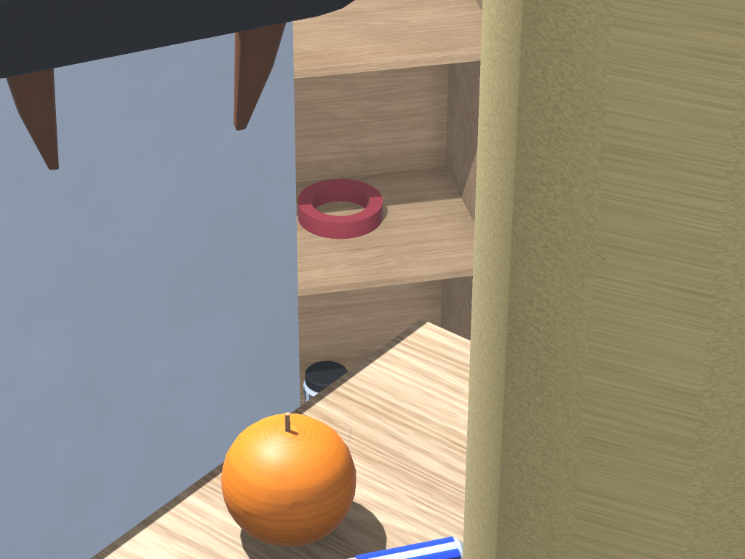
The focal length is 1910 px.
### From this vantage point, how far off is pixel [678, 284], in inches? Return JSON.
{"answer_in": 11.1}

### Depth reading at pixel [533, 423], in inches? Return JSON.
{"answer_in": 12.3}

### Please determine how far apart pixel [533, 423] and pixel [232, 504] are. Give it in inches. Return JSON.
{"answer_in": 24.5}

